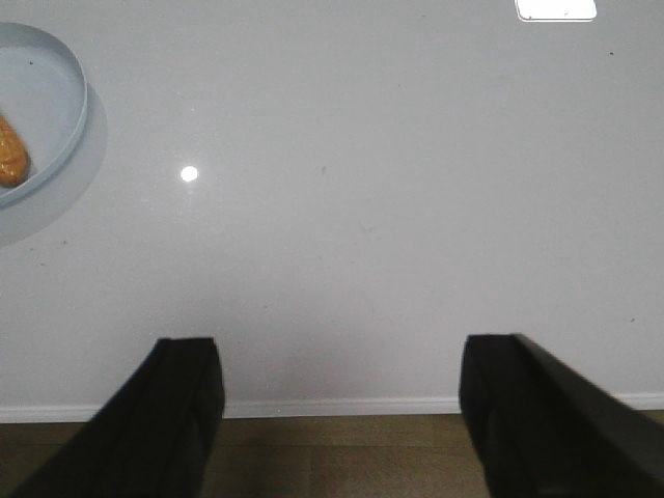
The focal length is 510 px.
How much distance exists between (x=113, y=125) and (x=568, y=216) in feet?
1.209

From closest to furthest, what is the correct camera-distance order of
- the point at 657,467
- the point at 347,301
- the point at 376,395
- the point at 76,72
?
the point at 657,467 < the point at 376,395 < the point at 347,301 < the point at 76,72

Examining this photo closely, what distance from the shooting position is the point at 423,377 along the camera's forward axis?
1.125ft

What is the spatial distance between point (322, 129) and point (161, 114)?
0.134 metres

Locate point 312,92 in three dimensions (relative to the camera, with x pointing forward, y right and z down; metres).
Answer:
(0.438, -0.014, -0.123)

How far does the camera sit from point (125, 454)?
76mm

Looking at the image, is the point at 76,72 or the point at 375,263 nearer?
the point at 375,263

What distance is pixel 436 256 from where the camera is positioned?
37.8cm

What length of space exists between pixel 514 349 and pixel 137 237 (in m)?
0.334

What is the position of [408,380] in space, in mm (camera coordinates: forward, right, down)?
(342, 53, 96)

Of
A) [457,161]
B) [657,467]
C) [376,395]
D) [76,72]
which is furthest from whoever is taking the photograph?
[76,72]

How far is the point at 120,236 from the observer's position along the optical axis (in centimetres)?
38.2

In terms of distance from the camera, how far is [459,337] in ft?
1.161

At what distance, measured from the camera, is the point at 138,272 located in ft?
1.218

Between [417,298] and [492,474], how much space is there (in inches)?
10.95

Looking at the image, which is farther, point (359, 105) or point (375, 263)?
point (359, 105)

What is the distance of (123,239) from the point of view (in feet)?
1.252

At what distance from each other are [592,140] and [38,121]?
1.489ft

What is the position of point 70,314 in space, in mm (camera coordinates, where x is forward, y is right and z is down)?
(358, -180, 54)

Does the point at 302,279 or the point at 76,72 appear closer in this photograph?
the point at 302,279

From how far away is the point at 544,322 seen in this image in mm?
359

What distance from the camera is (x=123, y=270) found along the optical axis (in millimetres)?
372

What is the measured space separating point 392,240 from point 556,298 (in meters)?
0.123
